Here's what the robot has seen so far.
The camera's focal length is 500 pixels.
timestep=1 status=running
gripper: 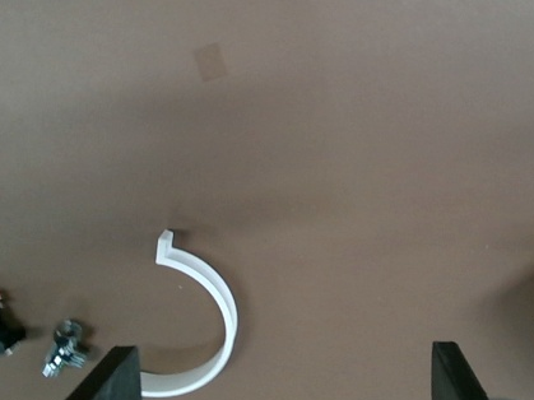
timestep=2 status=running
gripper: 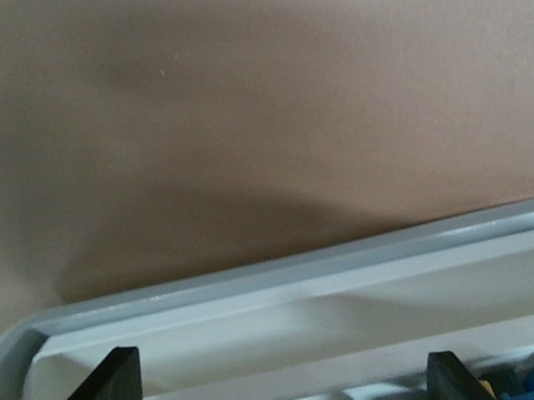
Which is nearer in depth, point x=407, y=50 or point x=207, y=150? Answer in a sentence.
It's point x=407, y=50.
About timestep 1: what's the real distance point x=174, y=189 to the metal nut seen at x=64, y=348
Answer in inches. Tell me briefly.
approx 8.0 inches
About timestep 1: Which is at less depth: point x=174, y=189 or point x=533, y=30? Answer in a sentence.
Point x=533, y=30 is closer.
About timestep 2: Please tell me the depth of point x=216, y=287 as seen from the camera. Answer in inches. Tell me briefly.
Around 8.8 inches.
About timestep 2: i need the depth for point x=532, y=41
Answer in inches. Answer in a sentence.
I'd estimate 6.9 inches.
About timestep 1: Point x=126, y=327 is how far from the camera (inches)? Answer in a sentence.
Point x=126, y=327 sits about 20.9 inches away.
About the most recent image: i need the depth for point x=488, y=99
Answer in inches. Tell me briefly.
Close to 7.4 inches.
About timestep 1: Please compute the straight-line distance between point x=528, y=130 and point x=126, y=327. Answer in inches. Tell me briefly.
Best guess: 17.3 inches.
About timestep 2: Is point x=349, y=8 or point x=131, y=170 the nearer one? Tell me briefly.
Looks like point x=349, y=8.
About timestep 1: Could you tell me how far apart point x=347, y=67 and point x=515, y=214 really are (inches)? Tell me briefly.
~8.4 inches
